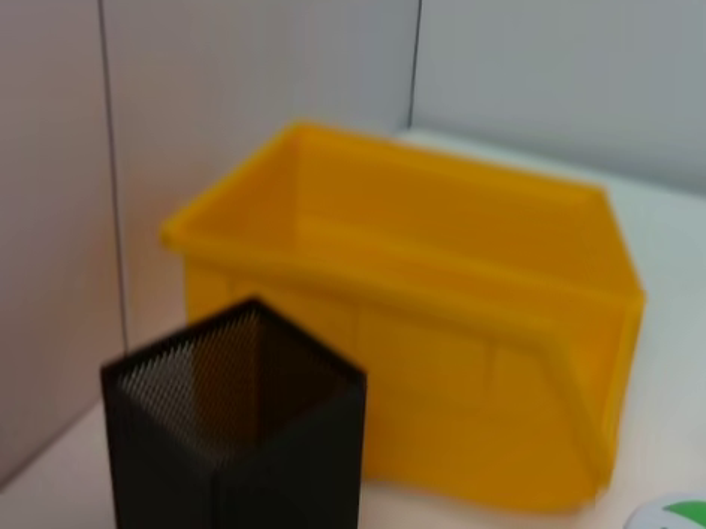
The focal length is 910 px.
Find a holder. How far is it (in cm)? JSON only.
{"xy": [238, 432], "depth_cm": 39.0}
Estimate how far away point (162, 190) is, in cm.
48.7
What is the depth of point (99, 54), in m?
0.414
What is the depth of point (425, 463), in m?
0.436
